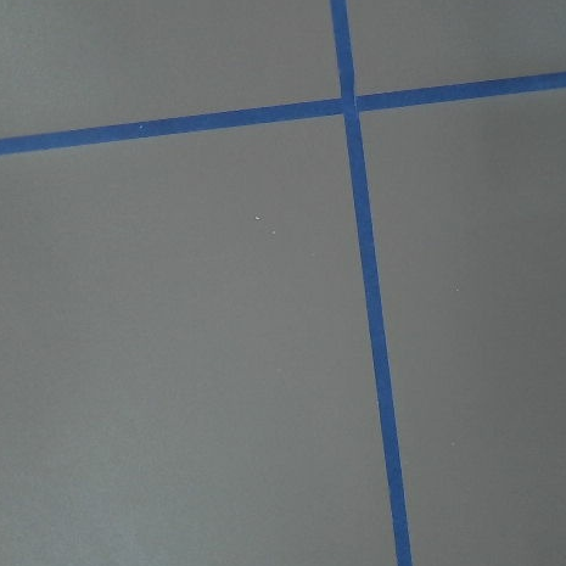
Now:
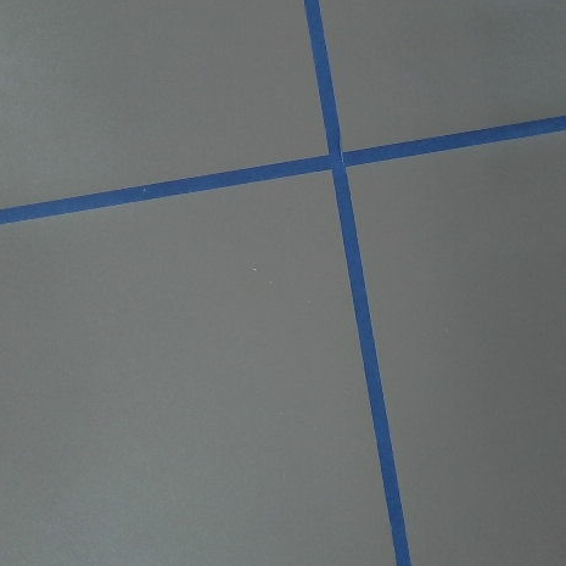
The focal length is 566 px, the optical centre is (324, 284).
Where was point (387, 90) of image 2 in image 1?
[407, 31]
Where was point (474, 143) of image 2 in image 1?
[496, 92]
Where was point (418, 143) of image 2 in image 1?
[437, 89]
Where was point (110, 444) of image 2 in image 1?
[96, 397]
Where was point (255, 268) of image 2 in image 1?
[257, 217]
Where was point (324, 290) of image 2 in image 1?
[330, 243]
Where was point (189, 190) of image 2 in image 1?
[189, 129]
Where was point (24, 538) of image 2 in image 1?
[3, 492]
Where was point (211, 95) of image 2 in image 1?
[217, 27]
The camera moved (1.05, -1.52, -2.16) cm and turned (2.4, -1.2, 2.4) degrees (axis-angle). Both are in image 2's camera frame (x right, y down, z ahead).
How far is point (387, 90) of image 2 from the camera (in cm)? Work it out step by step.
Same point in image 1: (407, 31)
Lens distortion: small
With the camera's turn undone = (407, 31) rotated by (-2.4, 1.2, -2.4) degrees = (408, 55)
Parallax in y = 55 - 90 = -35 px
Pixels from centre = 55 - 284 = -229 px
Depth = (focal length · move down - pixels from centre · move ahead) / parallax = (566 · (-1.52) - (-229) · (-2.16)) / (-35) = (-860.32 - 494.64) / (-35) = -1354.96 / (-35) = 38.7 cm
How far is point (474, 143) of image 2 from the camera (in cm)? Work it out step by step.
Same point in image 1: (496, 92)
Lens distortion: small
With the camera's turn undone = (496, 92) rotated by (-2.4, 1.2, -2.4) degrees = (499, 110)
Parallax in y = 110 - 143 = -33 px
Pixels from centre = 110 - 284 = -174 px
Depth = (focal length · move down - pixels from centre · move ahead) / parallax = (566 · (-1.52) - (-174) · (-2.16)) / (-33) = (-860.32 - 375.84) / (-33) = -1236.16 / (-33) = 37.5 cm
